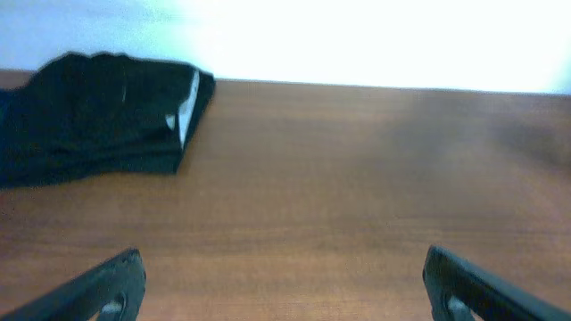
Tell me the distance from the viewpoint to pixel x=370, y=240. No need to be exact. In this image, the depth of pixel x=370, y=240 is roughly 15 inches.
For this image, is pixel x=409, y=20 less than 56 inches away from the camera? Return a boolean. True
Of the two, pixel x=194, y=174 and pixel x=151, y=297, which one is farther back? Given pixel x=194, y=174 and pixel x=151, y=297, the farther one from the lens is pixel x=194, y=174.
